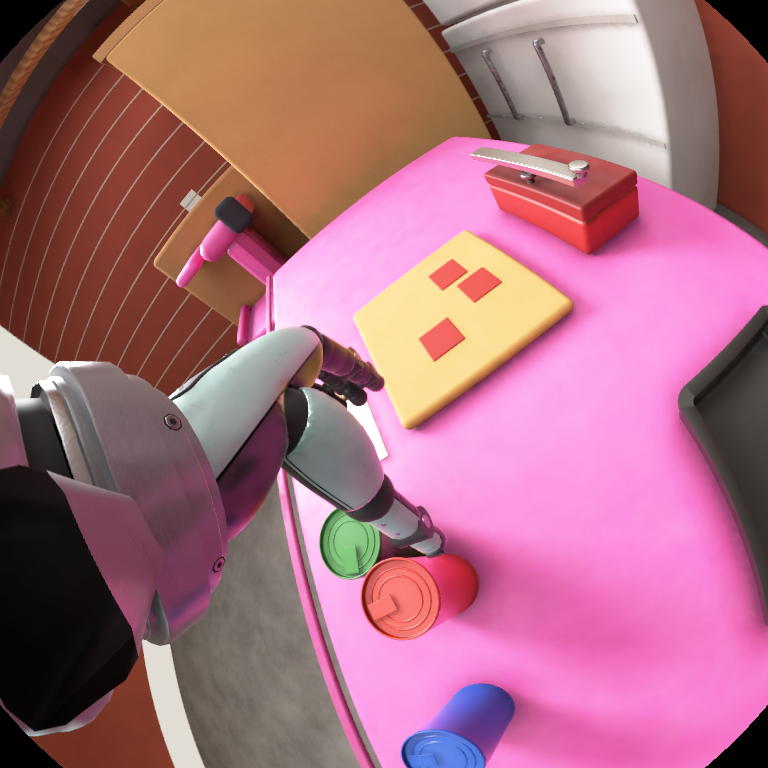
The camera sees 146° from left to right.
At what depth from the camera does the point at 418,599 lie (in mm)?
178

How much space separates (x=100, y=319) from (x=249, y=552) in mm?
2165

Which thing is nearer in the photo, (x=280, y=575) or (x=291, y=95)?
(x=291, y=95)

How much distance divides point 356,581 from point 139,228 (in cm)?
237.1

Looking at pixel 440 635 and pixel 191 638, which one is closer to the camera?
pixel 440 635

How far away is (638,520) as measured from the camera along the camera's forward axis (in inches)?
7.09

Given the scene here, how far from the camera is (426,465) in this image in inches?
13.12

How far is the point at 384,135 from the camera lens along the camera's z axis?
0.860 m

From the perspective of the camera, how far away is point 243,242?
39.88 inches

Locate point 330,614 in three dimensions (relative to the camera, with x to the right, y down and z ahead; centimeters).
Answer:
(-6.7, 29.1, 29.9)

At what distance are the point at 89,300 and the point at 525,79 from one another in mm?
3155

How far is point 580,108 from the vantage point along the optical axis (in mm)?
670

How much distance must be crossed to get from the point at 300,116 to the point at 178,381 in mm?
2476

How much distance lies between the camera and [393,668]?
0.226 m

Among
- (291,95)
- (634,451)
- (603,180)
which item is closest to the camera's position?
(634,451)

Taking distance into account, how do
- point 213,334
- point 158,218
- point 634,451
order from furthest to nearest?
1. point 213,334
2. point 158,218
3. point 634,451

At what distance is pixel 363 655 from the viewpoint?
0.820 ft

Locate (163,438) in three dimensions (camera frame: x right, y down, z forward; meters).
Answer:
(-0.039, 0.010, 0.043)

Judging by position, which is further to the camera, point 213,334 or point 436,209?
point 213,334

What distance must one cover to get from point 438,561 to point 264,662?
5.859 feet

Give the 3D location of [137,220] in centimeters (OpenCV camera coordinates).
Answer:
(-168.1, -111.5, 135.2)

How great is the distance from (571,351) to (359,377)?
0.249 m

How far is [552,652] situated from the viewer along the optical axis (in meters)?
0.163
